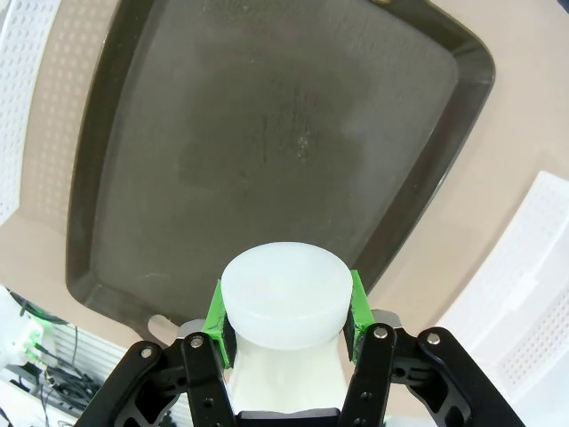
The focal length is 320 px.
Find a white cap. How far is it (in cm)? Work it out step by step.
Position in the image: (285, 289)
Endpoints: (222, 295), (350, 295)
Size in the image = 350 - 222 = 128 px
Actual size ≈ 4.8 cm
Distance from the camera = focal length * actual size / size in the image = 320 * 4.8 / 128 = 12.0 cm
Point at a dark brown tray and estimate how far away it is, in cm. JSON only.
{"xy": [247, 124], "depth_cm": 24.5}
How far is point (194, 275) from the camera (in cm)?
30.9
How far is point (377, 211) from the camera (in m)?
0.280
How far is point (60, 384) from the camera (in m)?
0.653
